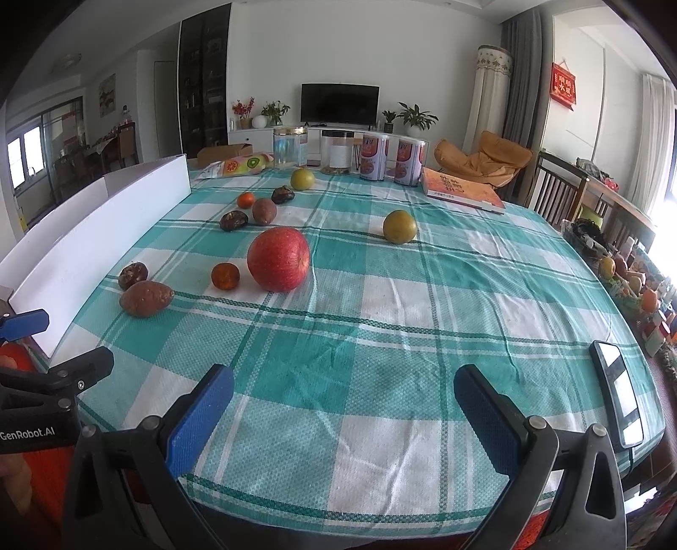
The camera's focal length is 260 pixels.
Prompt: What horizontal direction, left or right, takes the orange book to the red apple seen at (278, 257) in this picture?
Response: left

Prompt: Answer farther or closer: relative to the camera, which way must the red apple move to reach the orange book?
Response: farther

Prompt: Is the red apple wider than a width of 3 cm? Reply YES or NO.
Response: YES

